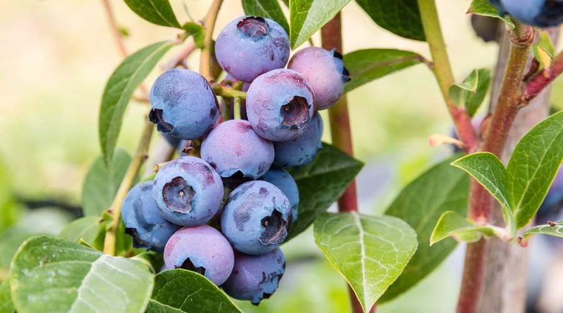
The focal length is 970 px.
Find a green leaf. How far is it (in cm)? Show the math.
Position in the image: (425, 218)
Edges: (388, 300), (450, 158)
Apparent size = √((450 - 388)² + (300 - 158)²) = 155 px
Actual size ≈ 4.3 cm
Distance from the camera = focal length × actual size / apparent size = 970 × 4.3 / 155 = 26.9 cm
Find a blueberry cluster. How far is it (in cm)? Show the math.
Position in the image: (234, 159)
Edges: (194, 269), (282, 29)
Apparent size = √((282 - 194)² + (269 - 29)²) = 256 px
Actual size ≈ 5.2 cm
Distance from the camera = focal length × actual size / apparent size = 970 × 5.2 / 256 = 19.7 cm
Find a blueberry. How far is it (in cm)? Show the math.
Position in the image: (251, 47)
Edges: (215, 54), (288, 41)
Apparent size = √((288 - 215)² + (54 - 41)²) = 74 px
Actual size ≈ 1.5 cm
Distance from the camera = focal length × actual size / apparent size = 970 × 1.5 / 74 = 19.7 cm
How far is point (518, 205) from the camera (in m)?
0.214
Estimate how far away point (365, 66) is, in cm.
24.0
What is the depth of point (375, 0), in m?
0.237
